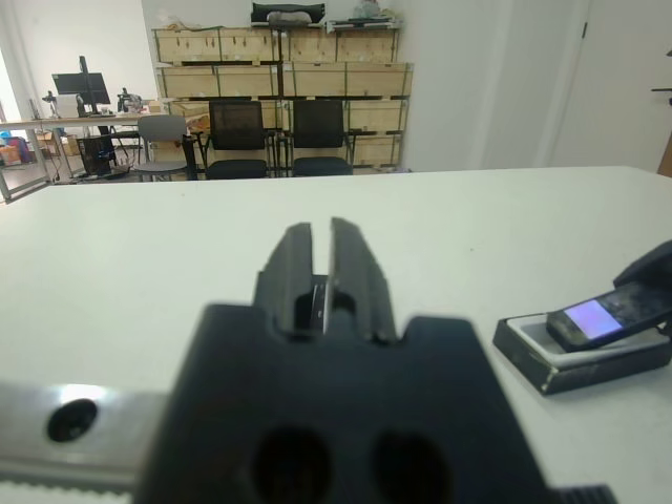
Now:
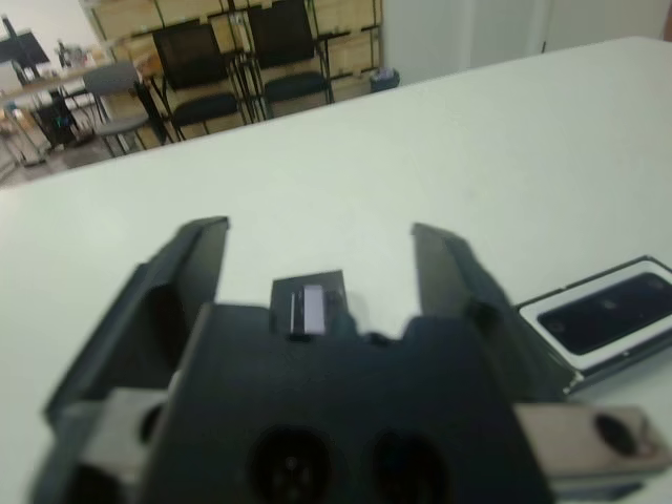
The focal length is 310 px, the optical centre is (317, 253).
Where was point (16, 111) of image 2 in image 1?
[63, 137]
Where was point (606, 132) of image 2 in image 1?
[590, 226]
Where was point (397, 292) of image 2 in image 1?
[403, 305]
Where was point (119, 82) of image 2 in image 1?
[169, 130]
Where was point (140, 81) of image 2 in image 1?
[187, 134]
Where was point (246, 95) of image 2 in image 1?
[276, 165]
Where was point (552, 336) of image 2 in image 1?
[533, 340]
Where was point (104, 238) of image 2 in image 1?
[145, 232]
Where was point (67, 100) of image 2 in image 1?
[113, 139]
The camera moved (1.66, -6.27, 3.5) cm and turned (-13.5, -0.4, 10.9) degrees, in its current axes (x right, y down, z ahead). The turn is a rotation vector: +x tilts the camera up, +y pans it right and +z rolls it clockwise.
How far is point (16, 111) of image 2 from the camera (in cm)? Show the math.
Match in image 1: (63, 137)
Lens distortion: too large to triangulate
Depth by eye ≈ 319.3 cm
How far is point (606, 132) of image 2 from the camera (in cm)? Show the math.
Match in image 1: (590, 226)
Lens distortion: small
Without the rotation = (590, 226) rotated by (13.5, 0.4, -10.9) degrees = (596, 92)
Disparity in y = 92 - 132 = -40 px
Pixels from centre = 92 - 253 = -161 px
Depth = (focal length * move down - pixels from centre * move ahead) / disparity = (310 * (-6.27) - (-161) * 3.5) / (-40) = (-1943.7 - (-563.5)) / (-40) = -1380.2 / (-40) = 34.5 cm
